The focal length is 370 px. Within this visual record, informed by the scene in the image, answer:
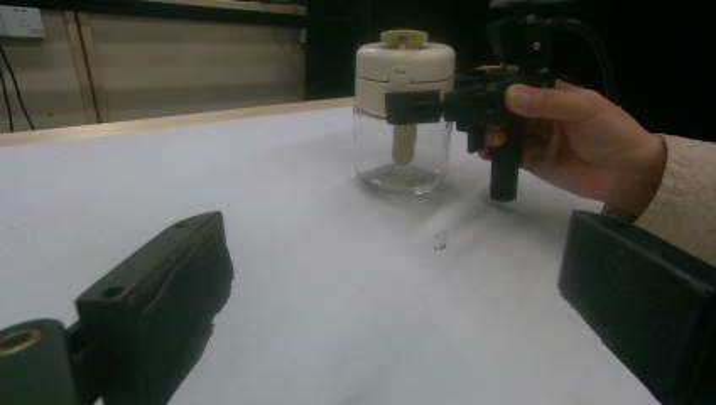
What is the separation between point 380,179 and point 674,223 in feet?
0.69

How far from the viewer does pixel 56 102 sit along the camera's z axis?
3.796ft

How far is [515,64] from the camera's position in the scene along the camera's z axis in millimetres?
274

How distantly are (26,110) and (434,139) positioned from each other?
1.36 m

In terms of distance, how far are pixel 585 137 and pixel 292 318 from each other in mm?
233

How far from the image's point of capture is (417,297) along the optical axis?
0.730 ft

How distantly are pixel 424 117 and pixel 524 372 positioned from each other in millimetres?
171

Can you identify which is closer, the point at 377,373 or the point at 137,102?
the point at 377,373

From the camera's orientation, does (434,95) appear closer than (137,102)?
Yes

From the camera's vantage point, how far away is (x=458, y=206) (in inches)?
13.07

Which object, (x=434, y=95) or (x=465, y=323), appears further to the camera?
(x=434, y=95)

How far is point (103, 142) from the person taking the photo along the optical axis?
0.34m

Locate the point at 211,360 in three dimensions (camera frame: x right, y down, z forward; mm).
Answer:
(-67, 72, 167)

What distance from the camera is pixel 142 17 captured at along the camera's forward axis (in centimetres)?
123.9

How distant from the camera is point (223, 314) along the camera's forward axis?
0.19 meters

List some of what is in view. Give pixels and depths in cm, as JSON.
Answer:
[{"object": "jar", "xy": [380, 151], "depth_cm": 29.6}]

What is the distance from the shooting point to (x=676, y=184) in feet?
0.81

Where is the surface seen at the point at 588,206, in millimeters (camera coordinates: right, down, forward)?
(235, 4, 371)
